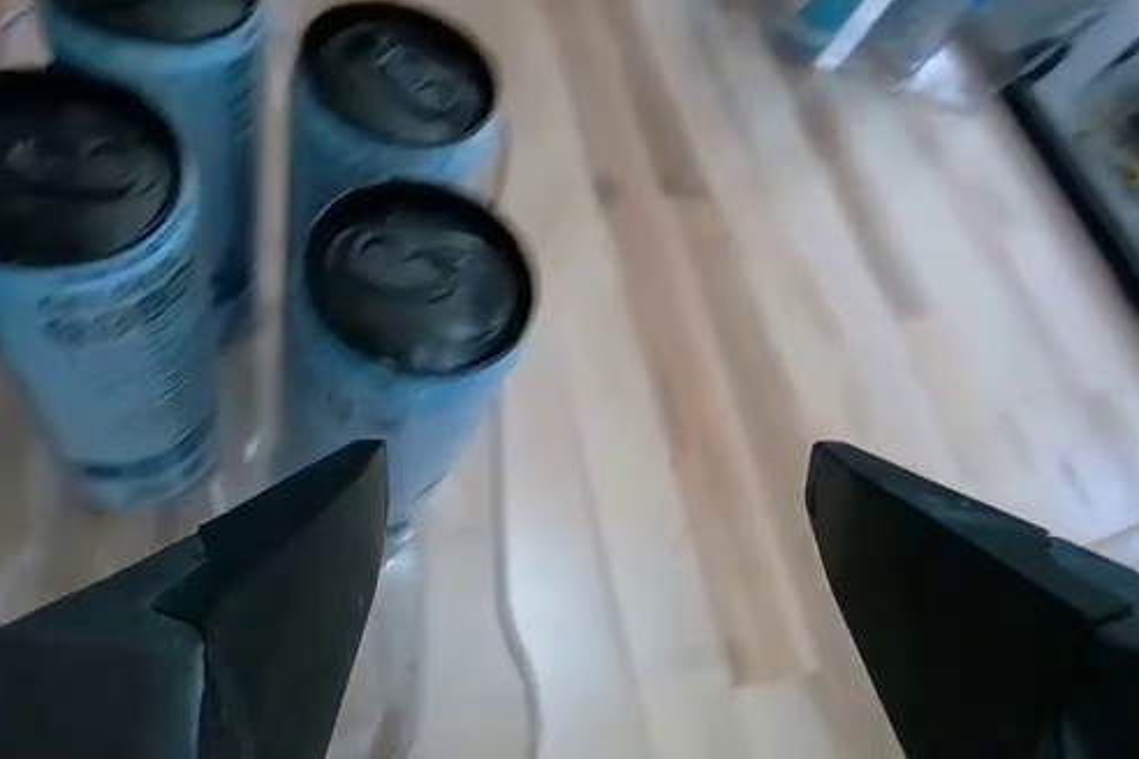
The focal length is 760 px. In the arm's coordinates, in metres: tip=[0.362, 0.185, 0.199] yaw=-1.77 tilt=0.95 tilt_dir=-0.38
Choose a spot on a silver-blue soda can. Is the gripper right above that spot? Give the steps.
Silver-blue soda can: pixel (45, 179)
Where the gripper would land: (416, 687)
Gap right in the picture: about -0.105 m
Gap up in the picture: about 0.072 m
Picture right, in the arm's axes = (cos(yaw), sin(yaw)) = (cos(-1.77), sin(-1.77)) = (-0.198, -0.980)
Picture up, in the arm's axes = (-sin(yaw), cos(yaw)) = (0.980, -0.198)
Move = gap right * picture right + gap up * picture up = -0.105 * (-0.198, -0.980) + 0.072 * (0.980, -0.198) = (0.091, 0.089) m
Target = tip + move = (0.362, 0.185) + (0.091, 0.089) = (0.453, 0.274) m
Distance to move = sqrt(0.091^2 + 0.089^2) = 0.127 m
Lined up (within 0.02 m)? 0.127 >= 0.02, so no
